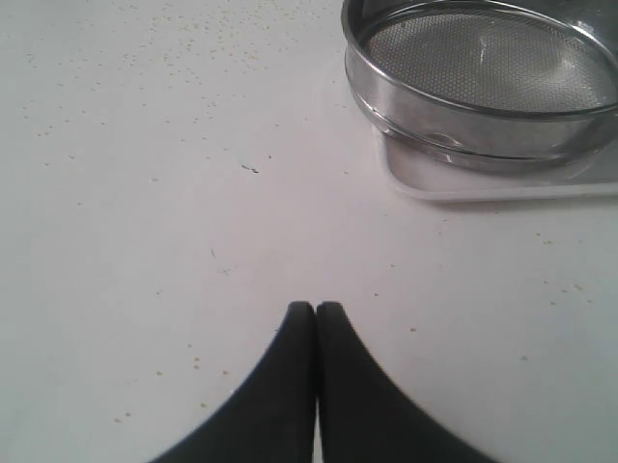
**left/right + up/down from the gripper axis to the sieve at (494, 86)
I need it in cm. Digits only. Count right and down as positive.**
[13.1, -3.5]

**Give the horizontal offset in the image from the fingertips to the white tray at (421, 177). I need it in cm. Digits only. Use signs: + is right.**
7.2

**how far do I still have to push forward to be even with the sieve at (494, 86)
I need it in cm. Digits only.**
24.7

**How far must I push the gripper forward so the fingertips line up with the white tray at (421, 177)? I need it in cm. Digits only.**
19.3

